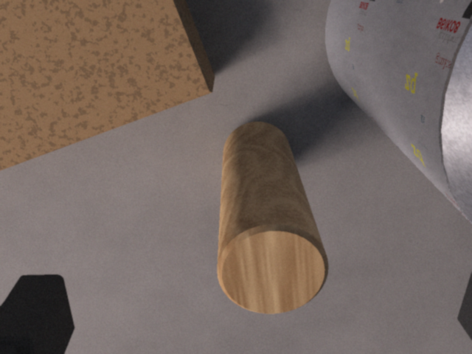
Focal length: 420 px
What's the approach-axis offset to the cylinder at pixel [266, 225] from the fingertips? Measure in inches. 0.7 inches along the approach axis.
